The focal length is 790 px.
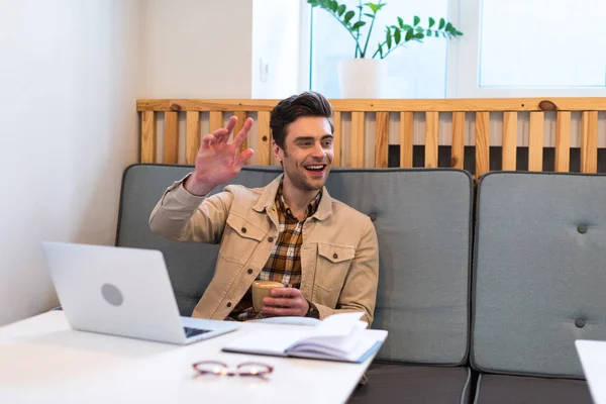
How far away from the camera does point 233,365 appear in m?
1.19

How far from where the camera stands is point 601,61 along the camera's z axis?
9.16ft

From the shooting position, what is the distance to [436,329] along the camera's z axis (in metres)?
2.07

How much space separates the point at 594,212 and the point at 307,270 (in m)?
0.76

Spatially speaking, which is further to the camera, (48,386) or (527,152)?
(527,152)

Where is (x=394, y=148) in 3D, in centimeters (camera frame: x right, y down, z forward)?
(30, -17, 256)

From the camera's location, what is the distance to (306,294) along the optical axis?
2023 mm

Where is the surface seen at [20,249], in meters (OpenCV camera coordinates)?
(-0.72, 0.12, 2.01)

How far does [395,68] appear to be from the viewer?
9.78 ft

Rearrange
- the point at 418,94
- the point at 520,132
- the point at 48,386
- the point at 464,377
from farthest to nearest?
1. the point at 418,94
2. the point at 520,132
3. the point at 464,377
4. the point at 48,386

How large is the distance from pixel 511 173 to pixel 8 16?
4.43 feet

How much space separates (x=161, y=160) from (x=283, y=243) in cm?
72

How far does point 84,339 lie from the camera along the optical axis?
1.34 m

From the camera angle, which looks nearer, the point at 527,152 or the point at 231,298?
the point at 231,298

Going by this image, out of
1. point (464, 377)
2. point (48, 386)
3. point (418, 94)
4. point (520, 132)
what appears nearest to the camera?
point (48, 386)

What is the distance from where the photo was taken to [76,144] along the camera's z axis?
7.34 feet

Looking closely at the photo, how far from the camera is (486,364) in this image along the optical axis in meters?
2.03

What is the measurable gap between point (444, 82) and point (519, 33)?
0.32 meters

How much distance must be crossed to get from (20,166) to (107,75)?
518mm

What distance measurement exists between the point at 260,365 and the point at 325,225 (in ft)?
3.07

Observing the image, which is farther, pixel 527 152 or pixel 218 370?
pixel 527 152

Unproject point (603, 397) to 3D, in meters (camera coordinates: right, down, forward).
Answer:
(0.40, 0.26, 1.04)

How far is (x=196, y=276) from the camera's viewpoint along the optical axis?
7.44ft
